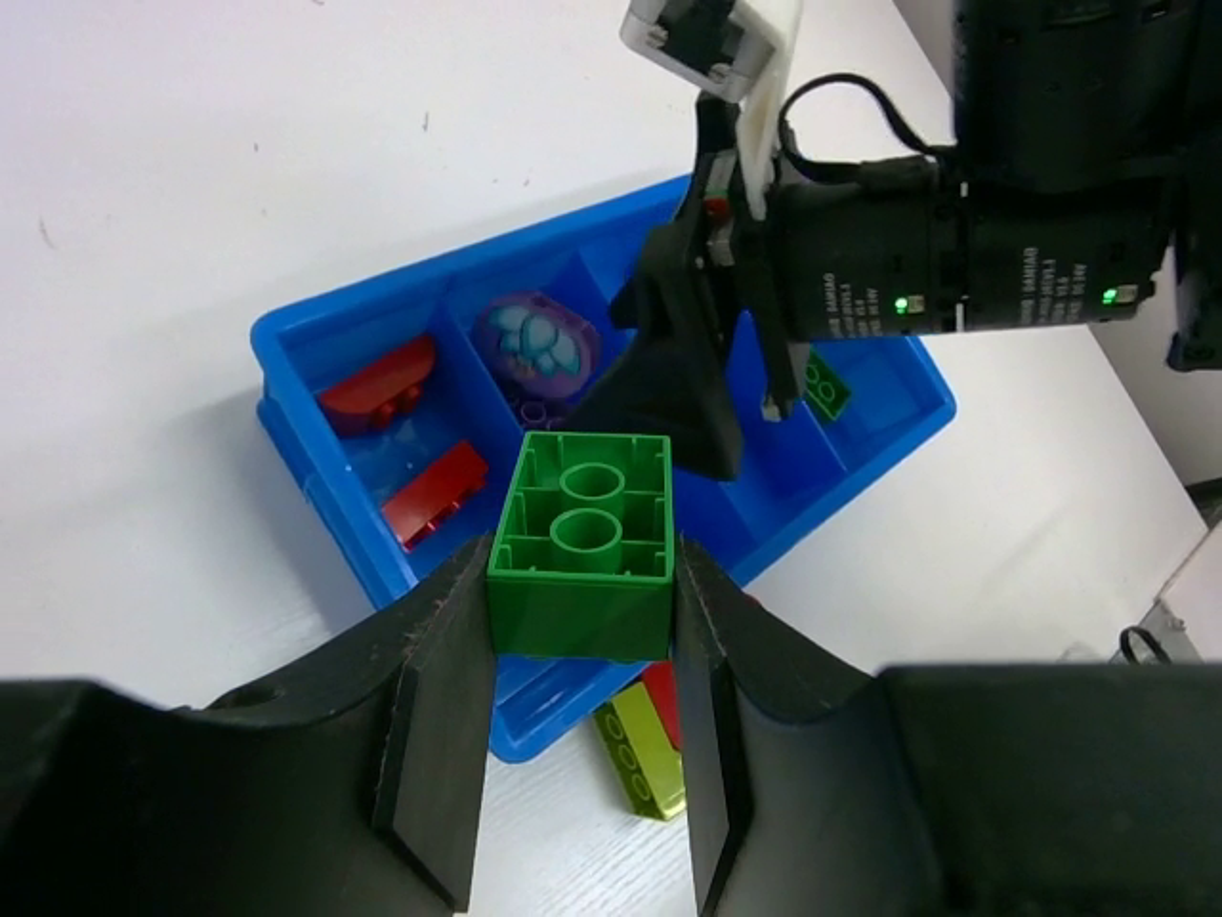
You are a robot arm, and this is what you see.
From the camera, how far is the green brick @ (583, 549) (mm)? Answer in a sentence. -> From the lens, the green brick @ (583, 549) is about 140 millimetres away.
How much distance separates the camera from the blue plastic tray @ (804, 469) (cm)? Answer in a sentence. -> The camera is separated from the blue plastic tray @ (804, 469) by 44.8 centimetres.
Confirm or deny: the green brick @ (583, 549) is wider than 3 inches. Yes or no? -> no
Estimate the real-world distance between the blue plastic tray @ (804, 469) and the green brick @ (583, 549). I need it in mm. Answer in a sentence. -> The Euclidean distance from the blue plastic tray @ (804, 469) to the green brick @ (583, 549) measures 330 millimetres.
